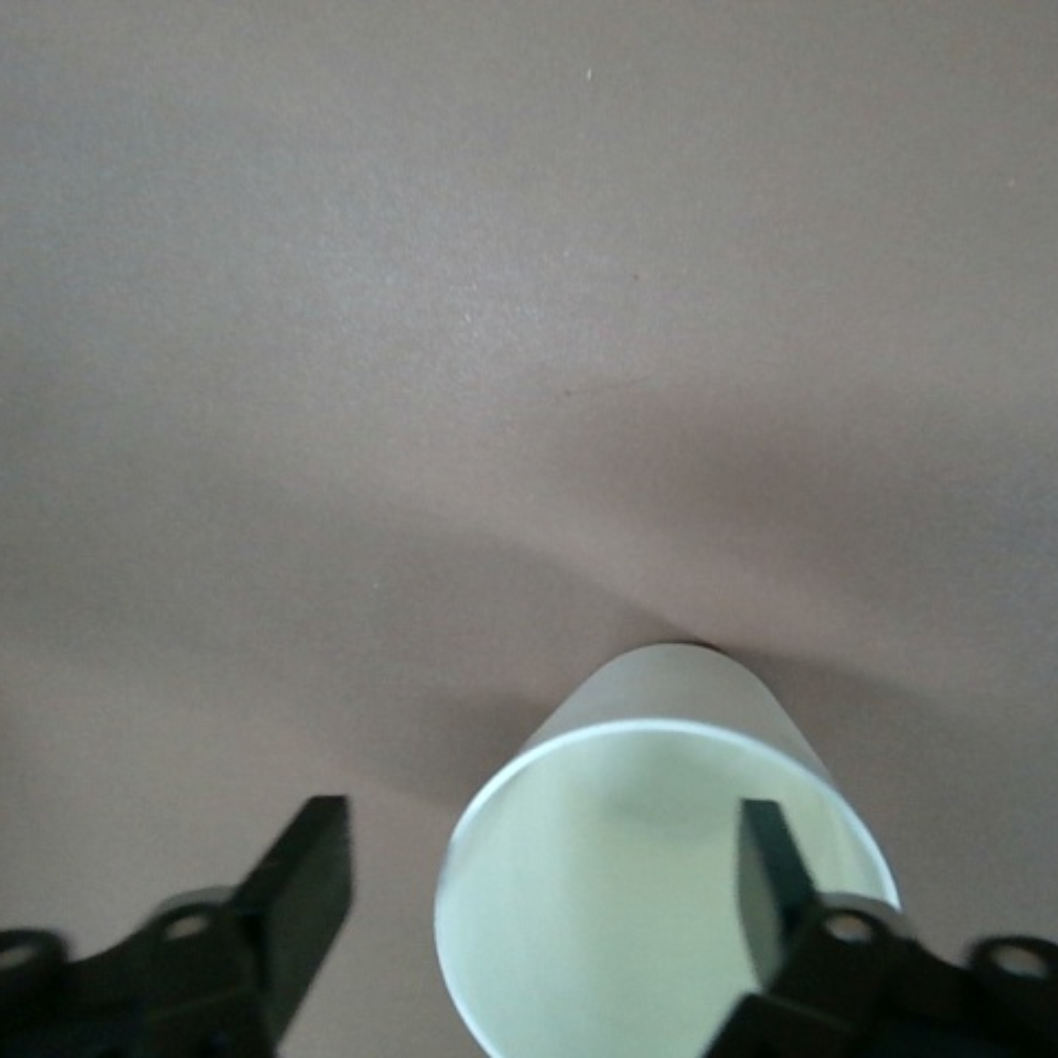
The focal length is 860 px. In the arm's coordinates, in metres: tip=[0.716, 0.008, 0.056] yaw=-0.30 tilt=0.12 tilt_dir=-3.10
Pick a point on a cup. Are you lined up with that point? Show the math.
Cup: pixel (591, 942)
Spot straight below the gripper: (582, 746)
Gap right in the picture ≈ 0.007 m
Gap up in the picture ≈ -0.027 m
Picture right, in the arm's axes = (cos(yaw), sin(yaw)) = (cos(-0.30), sin(-0.30)) = (0.955, -0.296)
Picture up, in the arm's axes = (-sin(yaw), cos(yaw)) = (0.296, 0.955)
Move = gap right × picture right + gap up × picture up = 0.007 × (0.955, -0.296) + (-0.027) × (0.296, 0.955) = (-0.001, -0.028) m
Target = tip + move = (0.716, 0.008) + (-0.001, -0.028) = (0.715, -0.020) m
Length of the move = √((-0.001)² + (-0.028)²) = 0.028 m
Lined up (within 0.02 m)? 0.028 ≥ 0.02, so no
